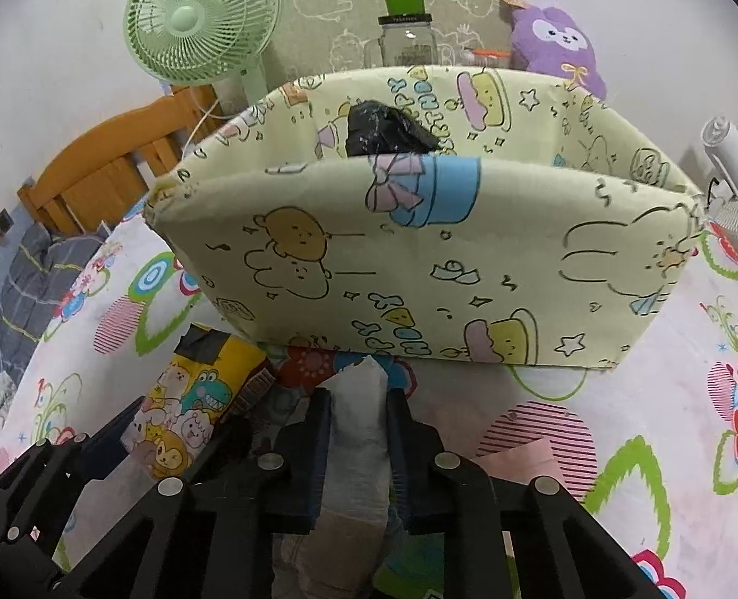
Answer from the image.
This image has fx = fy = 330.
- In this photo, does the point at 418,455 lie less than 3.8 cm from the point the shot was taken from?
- no
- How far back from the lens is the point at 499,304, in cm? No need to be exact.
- 10 cm
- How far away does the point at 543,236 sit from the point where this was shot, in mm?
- 79 mm
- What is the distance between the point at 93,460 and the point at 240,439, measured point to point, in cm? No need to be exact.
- 7 cm
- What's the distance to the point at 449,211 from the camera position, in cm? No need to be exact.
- 8 cm
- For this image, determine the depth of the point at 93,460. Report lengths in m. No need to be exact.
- 0.09 m
